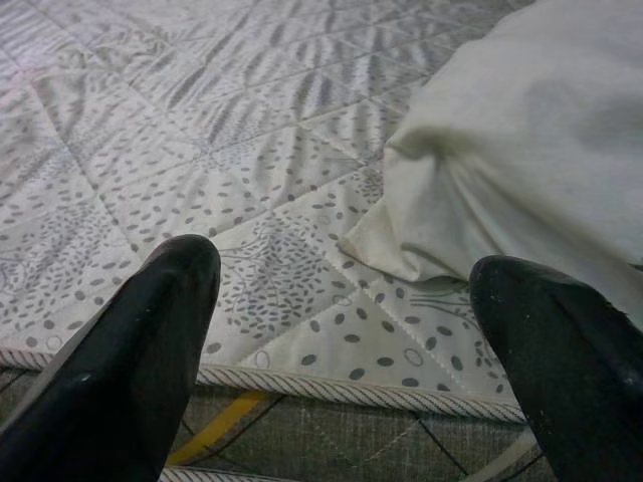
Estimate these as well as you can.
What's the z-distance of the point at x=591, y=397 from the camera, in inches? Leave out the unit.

2.4

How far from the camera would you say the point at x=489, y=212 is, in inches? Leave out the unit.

9.0

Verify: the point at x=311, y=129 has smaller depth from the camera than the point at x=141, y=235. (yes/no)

No

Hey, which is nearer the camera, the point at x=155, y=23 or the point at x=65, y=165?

point at x=65, y=165

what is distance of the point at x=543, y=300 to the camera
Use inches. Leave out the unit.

2.9

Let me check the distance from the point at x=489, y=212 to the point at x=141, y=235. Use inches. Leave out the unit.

9.5

